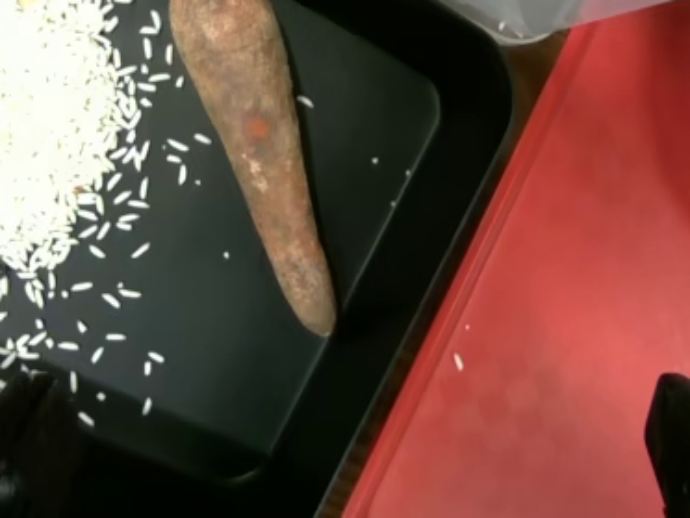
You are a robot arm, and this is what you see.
**How far ahead of the fingertips, in the direction they point, is the black tub @ (262, 394)? I need it in centimeters. Roughly is fine.**
9 centimeters

**how far left-right is the black tub @ (262, 394) relative to the hand
I need it in centimeters. Roughly is fine.**
left: 3 centimeters

**What's the spacing between the jaw tips and the red tray @ (616, 290)? I need it in centimeters. Roughly is fine.**
18 centimeters

